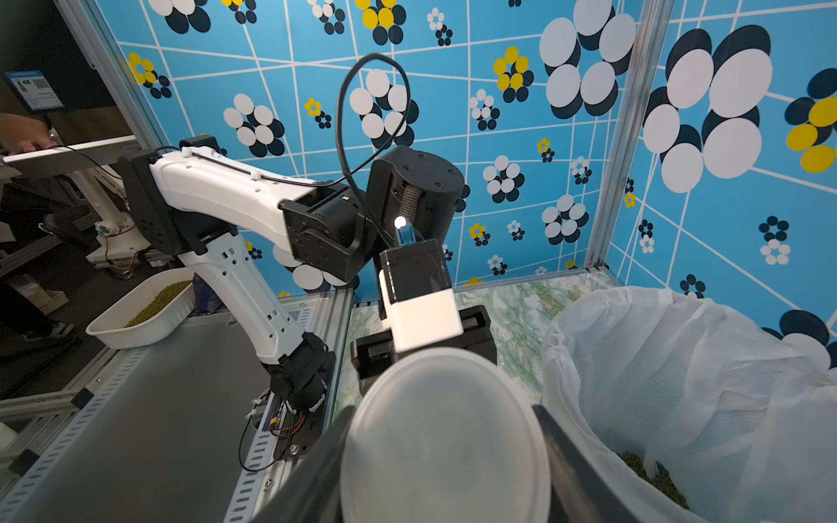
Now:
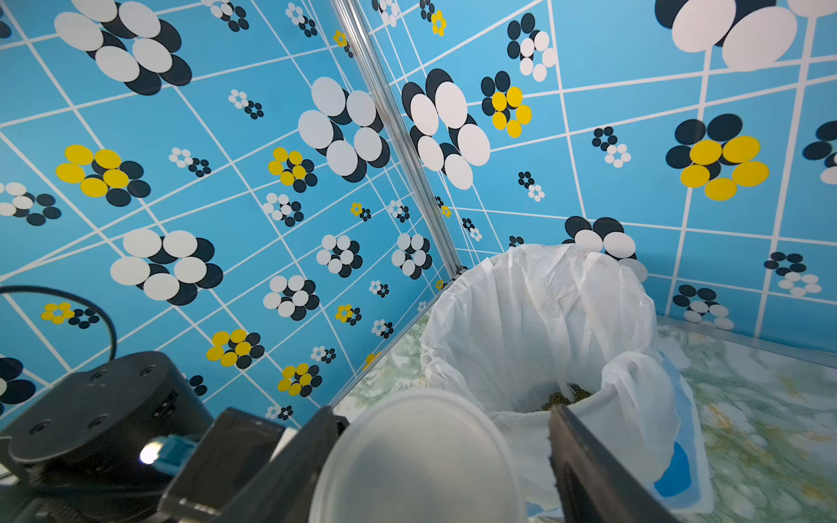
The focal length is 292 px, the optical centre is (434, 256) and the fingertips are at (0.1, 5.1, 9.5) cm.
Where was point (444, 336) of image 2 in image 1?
[578, 330]
